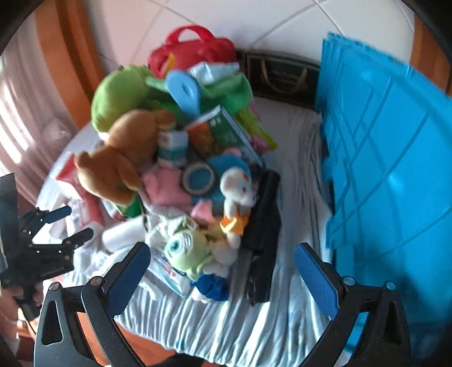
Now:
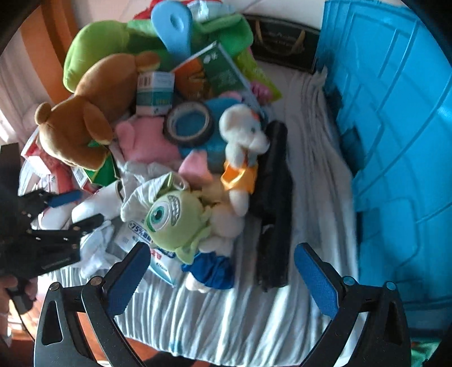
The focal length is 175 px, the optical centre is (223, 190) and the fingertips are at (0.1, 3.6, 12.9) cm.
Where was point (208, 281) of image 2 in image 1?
[208, 294]
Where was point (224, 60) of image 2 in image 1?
[227, 124]
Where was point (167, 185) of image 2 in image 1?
[182, 225]
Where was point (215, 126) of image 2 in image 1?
[218, 182]
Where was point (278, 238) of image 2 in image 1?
[263, 266]
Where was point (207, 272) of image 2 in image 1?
[208, 287]
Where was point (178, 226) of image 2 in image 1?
[189, 254]
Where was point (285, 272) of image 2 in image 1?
[267, 291]
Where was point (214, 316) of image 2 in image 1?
[211, 321]
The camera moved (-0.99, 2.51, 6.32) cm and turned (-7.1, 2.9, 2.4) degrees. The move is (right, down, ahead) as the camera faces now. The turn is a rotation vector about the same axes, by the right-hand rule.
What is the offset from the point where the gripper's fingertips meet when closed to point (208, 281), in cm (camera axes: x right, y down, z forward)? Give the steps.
Same point in image 1: (208, 294)
Lens distortion: too large to triangulate
Depth: about 14.9 cm
Right of the camera: about -1.5 cm
Down from the camera: about 8.7 cm
Offset = (right, down, depth) - fingertips = (-1.5, 8.7, 14.9) - (0.1, 3.6, 12.9) = (-1.6, 5.1, 2.0) cm
Between the fingers? no
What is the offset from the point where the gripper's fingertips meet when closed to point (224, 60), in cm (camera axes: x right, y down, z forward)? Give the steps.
Same point in image 1: (227, 124)
Lens distortion: too large to triangulate
Depth: about 16.1 cm
Right of the camera: about 0.0 cm
Down from the camera: about -14.9 cm
Offset = (right, down, depth) - fingertips = (0.0, -14.9, 16.1) - (0.1, 3.6, 12.9) = (-0.1, -18.5, 3.2) cm
Between the fingers? no
